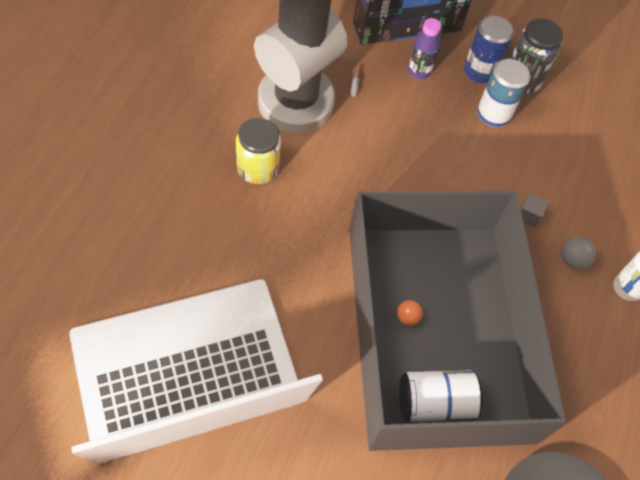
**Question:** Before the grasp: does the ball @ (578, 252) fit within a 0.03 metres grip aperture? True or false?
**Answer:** false

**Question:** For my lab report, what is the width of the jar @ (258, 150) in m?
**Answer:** 0.07 metres

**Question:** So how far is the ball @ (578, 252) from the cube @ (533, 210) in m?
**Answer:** 0.11 metres

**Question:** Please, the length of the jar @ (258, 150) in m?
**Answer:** 0.11 metres

